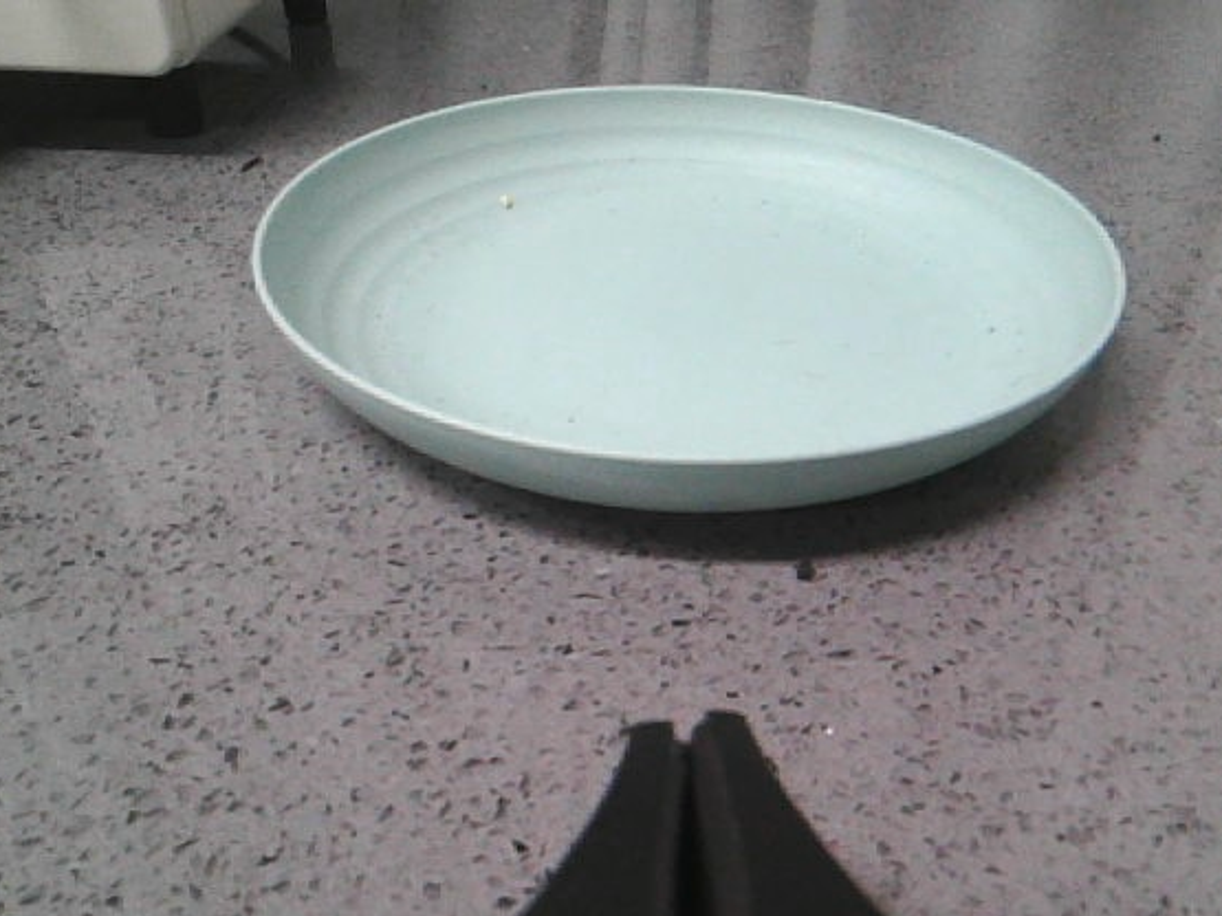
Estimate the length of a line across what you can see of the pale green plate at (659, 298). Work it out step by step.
Actual size ≈ 18.4 cm
Edge pixels: (265, 299), (1121, 299)
Size in pixels = 1121 - 265 = 856 px
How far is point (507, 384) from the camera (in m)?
0.25
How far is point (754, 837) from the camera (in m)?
0.09
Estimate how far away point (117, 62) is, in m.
0.33
